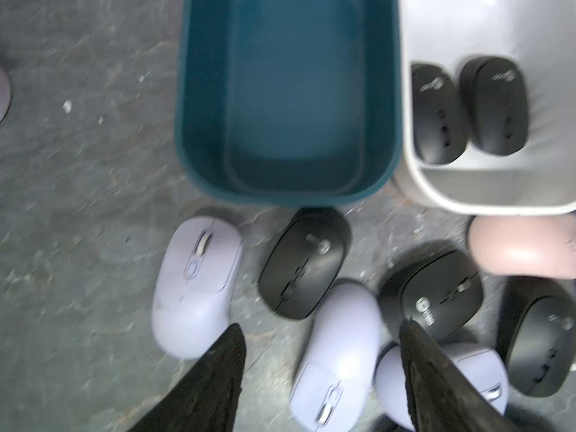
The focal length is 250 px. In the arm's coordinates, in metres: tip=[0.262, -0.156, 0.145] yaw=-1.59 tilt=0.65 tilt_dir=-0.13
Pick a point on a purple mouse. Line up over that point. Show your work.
Purple mouse: at (334, 373)
Spot straight below the gripper: (312, 291)
Error right in the picture ~ 0.017 m
Error up in the picture ~ -0.056 m
Picture right, in the arm's axes = (cos(yaw), sin(yaw)) = (cos(-1.59), sin(-1.59)) = (-0.019, -1.000)
Picture up, in the arm's axes = (-sin(yaw), cos(yaw)) = (1.000, -0.019)
Move = error right * picture right + error up * picture up = 0.017 * (-0.019, -1.000) + (-0.056) * (1.000, -0.019) = (-0.056, -0.016) m
New position = tip + move = (0.262, -0.156) + (-0.056, -0.016) = (0.206, -0.172) m
Length of the move = sqrt((-0.056)**2 + (-0.016)**2) = 0.058 m
Lined up to begin with (within 0.02 m)? 0.058 >= 0.02, so no
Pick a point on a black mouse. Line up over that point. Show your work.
Black mouse: at (302, 263)
Spot straight below the gripper: (312, 291)
Error right in the picture ~ -0.008 m
Error up in the picture ~ 0.022 m
Picture right, in the arm's axes = (cos(yaw), sin(yaw)) = (cos(-1.59), sin(-1.59)) = (-0.019, -1.000)
Picture up, in the arm's axes = (-sin(yaw), cos(yaw)) = (1.000, -0.019)
Move = error right * picture right + error up * picture up = -0.008 * (-0.019, -1.000) + 0.022 * (1.000, -0.019) = (0.022, 0.008) m
New position = tip + move = (0.262, -0.156) + (0.022, 0.008) = (0.284, -0.148) m
Length of the move = sqrt(0.022**2 + 0.008**2) = 0.023 m
Lined up to begin with (within 0.02 m)? 0.023 >= 0.02, so no
